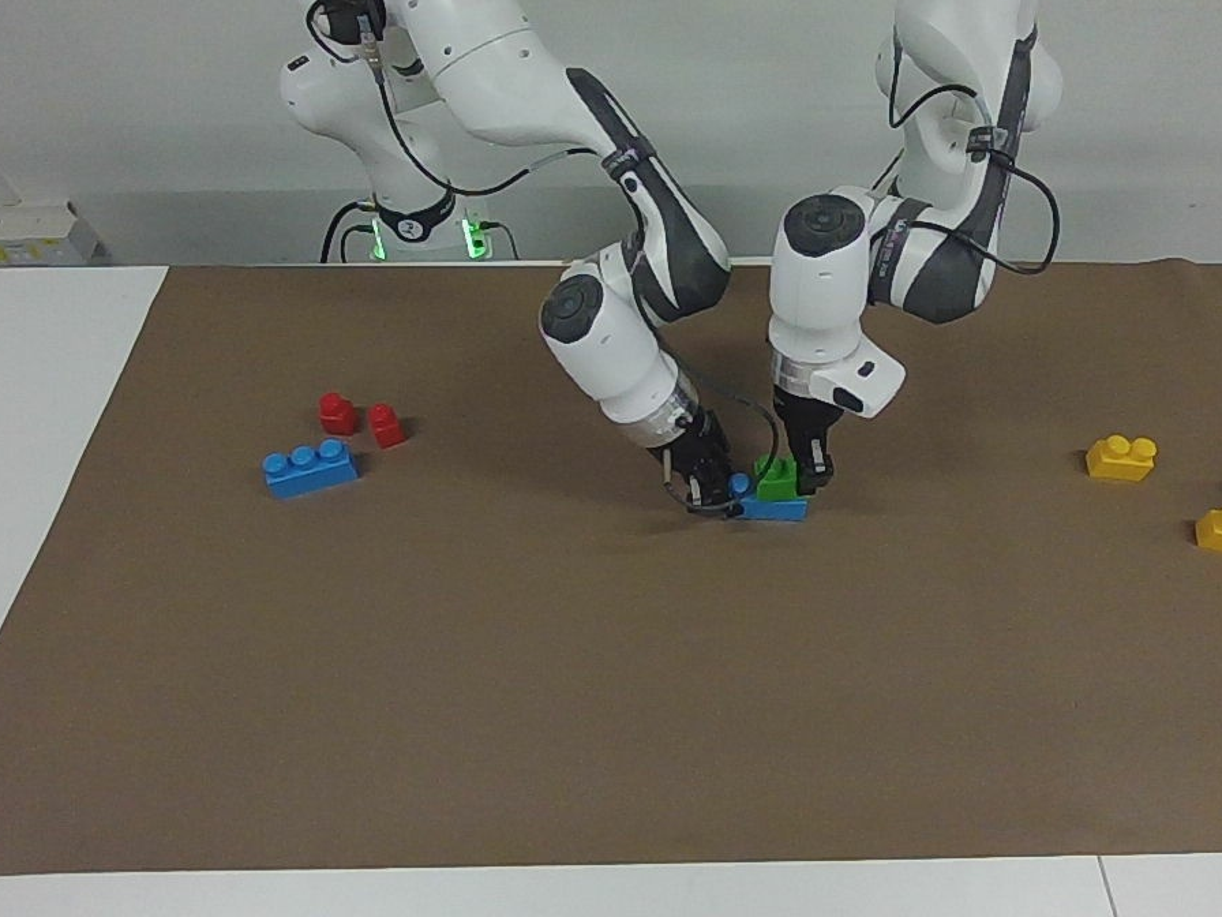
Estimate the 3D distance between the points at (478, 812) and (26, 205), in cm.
183.8
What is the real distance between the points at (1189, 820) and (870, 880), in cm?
32.1
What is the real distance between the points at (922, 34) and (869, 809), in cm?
73.1
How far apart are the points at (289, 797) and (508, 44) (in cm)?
73.9
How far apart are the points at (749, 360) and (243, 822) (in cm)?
77.0
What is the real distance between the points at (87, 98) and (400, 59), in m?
1.072
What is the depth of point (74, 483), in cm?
100.3
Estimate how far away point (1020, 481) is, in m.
1.026
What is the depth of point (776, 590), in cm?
94.4
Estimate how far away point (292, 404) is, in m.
1.077
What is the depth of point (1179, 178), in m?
1.953
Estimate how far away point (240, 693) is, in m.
0.866
